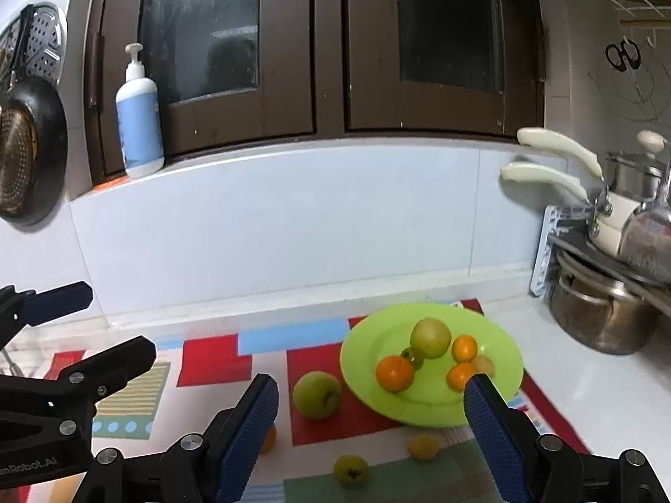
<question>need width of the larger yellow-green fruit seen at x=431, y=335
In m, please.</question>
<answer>About 0.048 m across.</answer>
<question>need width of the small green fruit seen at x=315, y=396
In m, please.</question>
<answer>About 0.048 m across.</answer>
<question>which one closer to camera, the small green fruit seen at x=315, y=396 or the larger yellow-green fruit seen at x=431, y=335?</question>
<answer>That would be the small green fruit.</answer>
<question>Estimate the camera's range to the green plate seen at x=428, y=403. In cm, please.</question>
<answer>Close to 32.0 cm.</answer>
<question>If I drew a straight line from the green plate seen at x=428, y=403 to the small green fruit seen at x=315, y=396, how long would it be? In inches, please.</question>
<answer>That's roughly 4.7 in.</answer>
